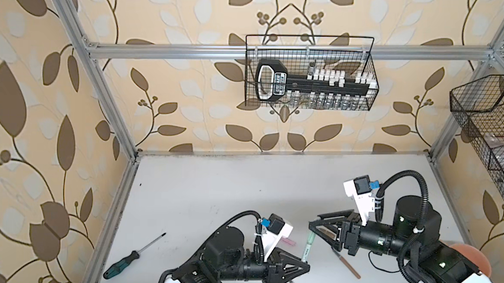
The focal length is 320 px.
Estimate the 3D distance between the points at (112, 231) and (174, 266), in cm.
52.3
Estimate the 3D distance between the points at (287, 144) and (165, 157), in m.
0.47
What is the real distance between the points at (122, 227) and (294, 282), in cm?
58.2
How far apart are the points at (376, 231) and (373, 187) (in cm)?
8.3
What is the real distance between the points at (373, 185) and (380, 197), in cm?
2.6
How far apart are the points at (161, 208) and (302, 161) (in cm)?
54.7
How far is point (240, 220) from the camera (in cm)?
71.2
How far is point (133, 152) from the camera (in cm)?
124.5
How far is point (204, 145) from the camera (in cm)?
123.7
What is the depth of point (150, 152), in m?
1.27
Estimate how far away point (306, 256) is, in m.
0.67
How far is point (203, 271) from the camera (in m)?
0.63
